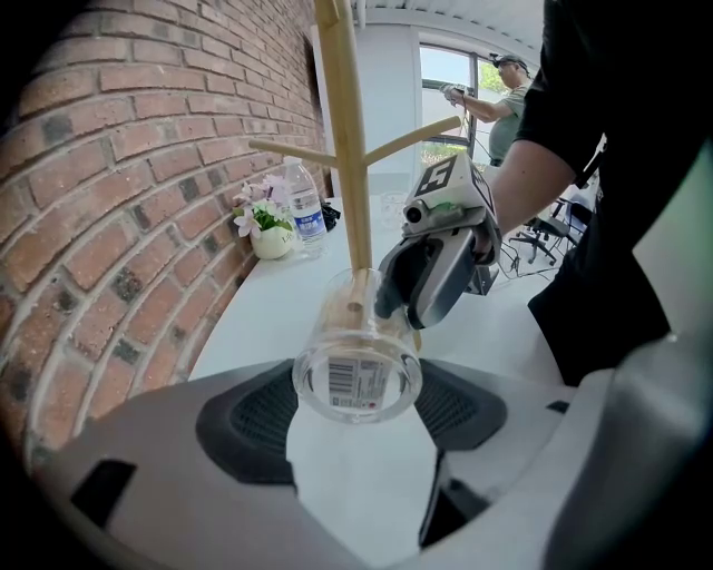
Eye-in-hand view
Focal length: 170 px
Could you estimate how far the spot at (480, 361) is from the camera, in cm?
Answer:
18.9 centimetres
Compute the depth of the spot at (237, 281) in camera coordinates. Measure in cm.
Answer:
36.0 centimetres
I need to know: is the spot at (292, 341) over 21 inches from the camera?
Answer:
no
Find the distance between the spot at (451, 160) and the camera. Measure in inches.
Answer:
6.0 inches
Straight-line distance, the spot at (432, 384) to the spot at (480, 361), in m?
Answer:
0.191 metres
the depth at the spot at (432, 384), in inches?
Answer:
2.7 inches
